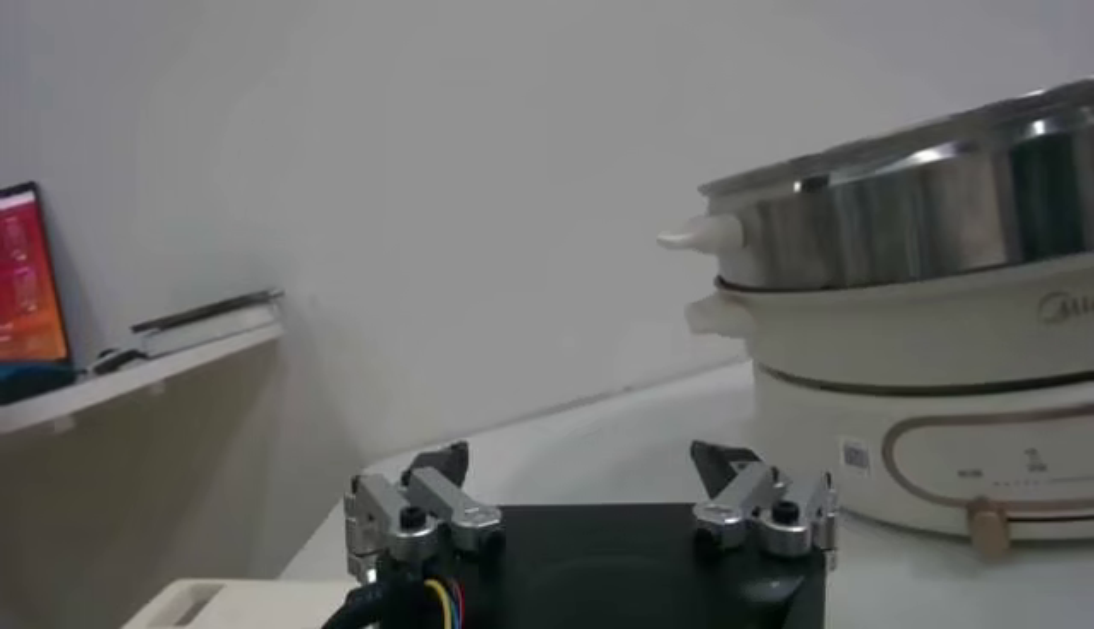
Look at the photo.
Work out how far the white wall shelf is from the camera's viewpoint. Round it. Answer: 0.39 m.
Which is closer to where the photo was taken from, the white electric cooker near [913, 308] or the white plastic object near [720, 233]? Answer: The white electric cooker.
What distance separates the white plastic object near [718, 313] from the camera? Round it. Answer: 0.37 m.
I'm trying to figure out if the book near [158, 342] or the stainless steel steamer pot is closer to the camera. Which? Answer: The stainless steel steamer pot.
